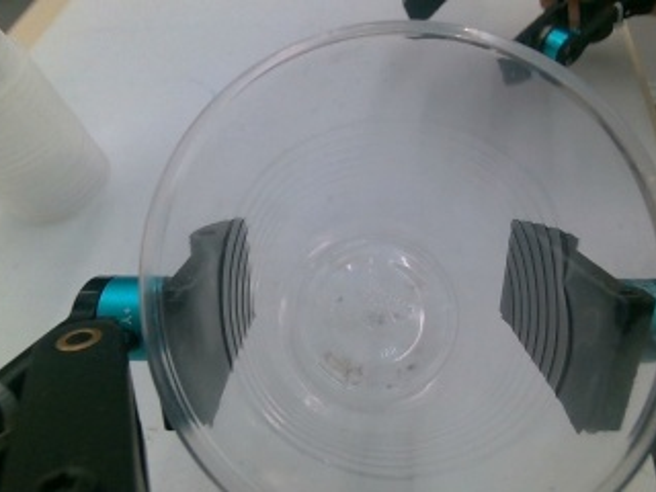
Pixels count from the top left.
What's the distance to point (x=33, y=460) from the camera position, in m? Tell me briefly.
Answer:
The range from the camera to point (x=33, y=460) is 0.050 m.
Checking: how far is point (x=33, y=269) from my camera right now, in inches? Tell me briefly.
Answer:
The depth of point (x=33, y=269) is 10.8 in.
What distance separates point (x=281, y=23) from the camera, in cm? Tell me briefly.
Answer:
Measured from the camera, point (x=281, y=23) is 38.3 cm away.
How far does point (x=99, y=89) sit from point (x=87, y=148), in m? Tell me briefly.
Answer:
The 3D distance between point (x=87, y=148) and point (x=99, y=89) comes to 0.103 m.
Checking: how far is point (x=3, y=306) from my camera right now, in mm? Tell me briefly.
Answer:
Point (x=3, y=306) is at a depth of 262 mm.
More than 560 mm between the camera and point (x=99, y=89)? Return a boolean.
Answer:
False
